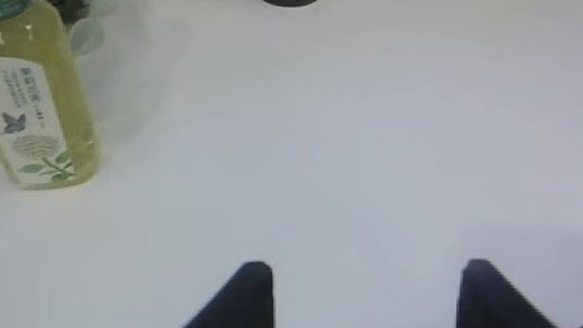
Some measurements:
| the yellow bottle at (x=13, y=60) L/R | left |
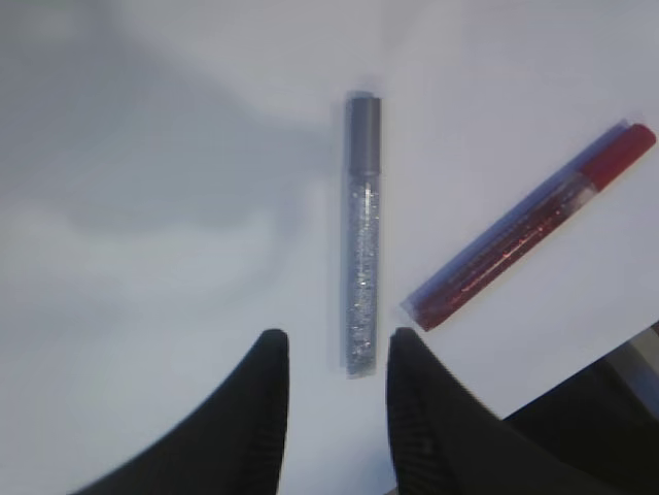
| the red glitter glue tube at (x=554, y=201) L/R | right |
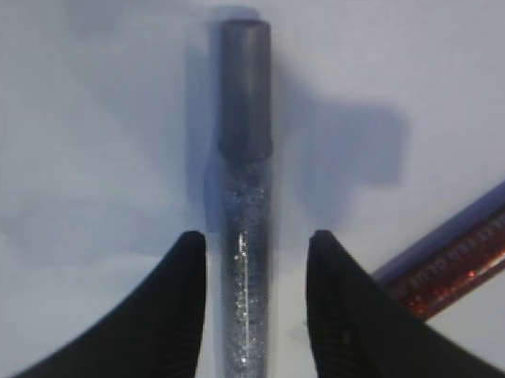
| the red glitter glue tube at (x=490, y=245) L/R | right |
